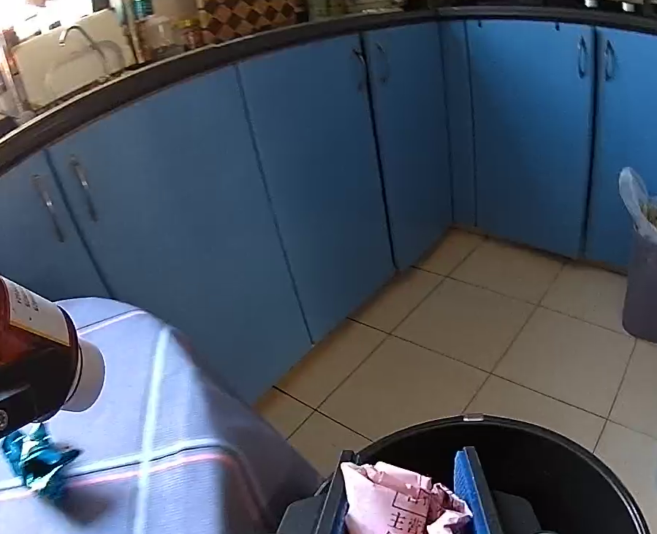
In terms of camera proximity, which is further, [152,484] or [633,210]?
[633,210]

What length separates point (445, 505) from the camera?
0.277 feet

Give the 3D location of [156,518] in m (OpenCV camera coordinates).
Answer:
(-0.093, 0.121, 0.191)

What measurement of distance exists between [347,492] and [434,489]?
0.019 m

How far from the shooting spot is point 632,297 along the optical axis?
0.963 meters

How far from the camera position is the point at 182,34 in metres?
1.113

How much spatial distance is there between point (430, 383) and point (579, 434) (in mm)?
368

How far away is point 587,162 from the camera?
42.50 inches

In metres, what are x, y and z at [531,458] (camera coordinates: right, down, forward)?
(0.138, 0.130, 0.266)

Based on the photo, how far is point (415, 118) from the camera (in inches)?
47.76

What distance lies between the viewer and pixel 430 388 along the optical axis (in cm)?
99.7

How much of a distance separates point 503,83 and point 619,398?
901 mm

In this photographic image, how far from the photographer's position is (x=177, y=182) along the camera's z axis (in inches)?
30.08

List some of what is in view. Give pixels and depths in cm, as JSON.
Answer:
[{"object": "black bin", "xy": [584, 495], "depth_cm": 23.5}]

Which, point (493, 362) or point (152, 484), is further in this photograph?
point (493, 362)

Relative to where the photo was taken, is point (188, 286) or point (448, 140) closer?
point (188, 286)

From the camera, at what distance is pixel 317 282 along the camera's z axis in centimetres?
110.3

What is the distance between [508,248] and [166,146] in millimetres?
1120
